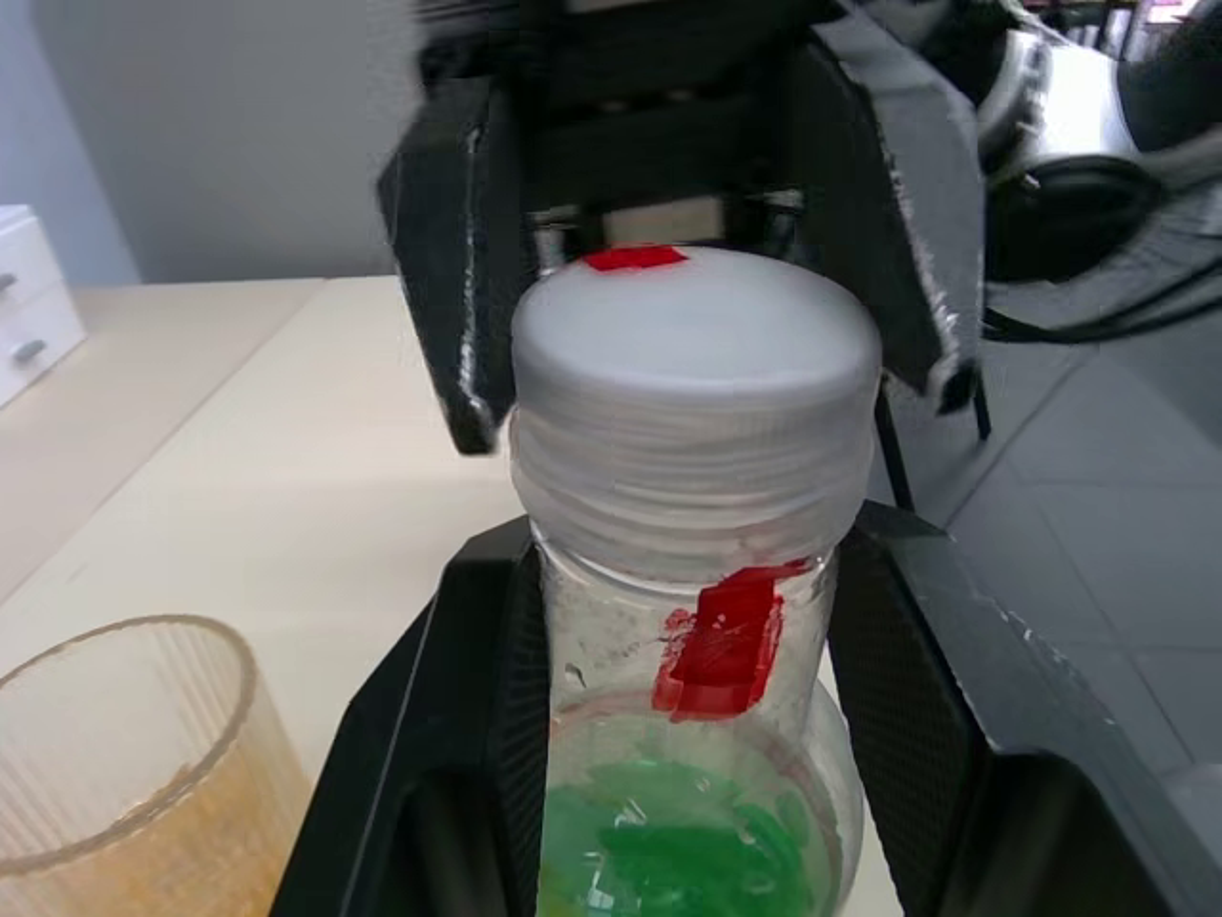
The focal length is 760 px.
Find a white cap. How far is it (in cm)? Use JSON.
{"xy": [694, 438], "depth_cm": 6.0}
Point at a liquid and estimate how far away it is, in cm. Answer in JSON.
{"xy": [652, 839], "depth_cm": 9.4}
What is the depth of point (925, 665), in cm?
6.2
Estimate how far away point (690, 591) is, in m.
0.072
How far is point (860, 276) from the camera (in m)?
0.081
